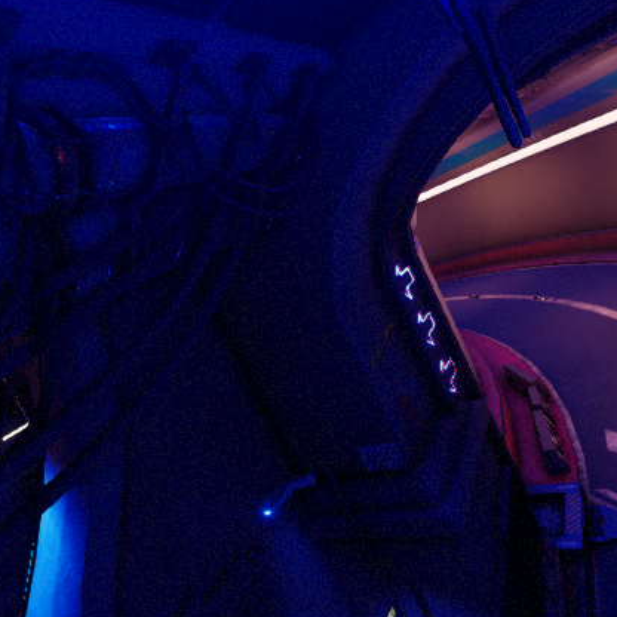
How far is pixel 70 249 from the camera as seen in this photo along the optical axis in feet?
16.7

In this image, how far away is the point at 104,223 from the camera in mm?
5608

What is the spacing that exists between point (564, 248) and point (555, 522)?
28.0m

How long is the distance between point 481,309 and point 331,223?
89.9 feet

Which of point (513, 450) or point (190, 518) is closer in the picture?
point (190, 518)

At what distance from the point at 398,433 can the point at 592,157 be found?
29136mm

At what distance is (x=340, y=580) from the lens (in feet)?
38.1

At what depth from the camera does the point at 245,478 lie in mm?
10206

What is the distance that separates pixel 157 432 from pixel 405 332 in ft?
20.7

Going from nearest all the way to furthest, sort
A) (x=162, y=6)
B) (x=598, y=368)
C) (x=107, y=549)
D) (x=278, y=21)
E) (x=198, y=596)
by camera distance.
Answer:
1. (x=162, y=6)
2. (x=278, y=21)
3. (x=107, y=549)
4. (x=198, y=596)
5. (x=598, y=368)

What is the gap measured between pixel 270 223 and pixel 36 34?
608 cm

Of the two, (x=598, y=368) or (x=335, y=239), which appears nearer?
(x=335, y=239)

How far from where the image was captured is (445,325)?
13.7 meters

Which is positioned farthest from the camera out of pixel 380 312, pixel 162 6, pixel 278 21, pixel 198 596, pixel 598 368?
pixel 598 368

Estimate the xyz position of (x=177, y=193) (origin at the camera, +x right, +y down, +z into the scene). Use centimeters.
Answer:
(-185, -161, 647)

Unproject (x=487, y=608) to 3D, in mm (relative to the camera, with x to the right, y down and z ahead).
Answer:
(3550, 6032, 9952)

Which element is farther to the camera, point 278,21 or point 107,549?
point 107,549

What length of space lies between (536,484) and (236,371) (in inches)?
405

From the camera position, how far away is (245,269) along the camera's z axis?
33.2 ft

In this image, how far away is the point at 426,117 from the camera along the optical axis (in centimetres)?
998

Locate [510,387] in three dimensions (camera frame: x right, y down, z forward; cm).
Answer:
(869, 341, 2138)

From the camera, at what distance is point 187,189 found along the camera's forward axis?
668 centimetres

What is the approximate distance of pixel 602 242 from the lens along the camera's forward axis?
33.1m
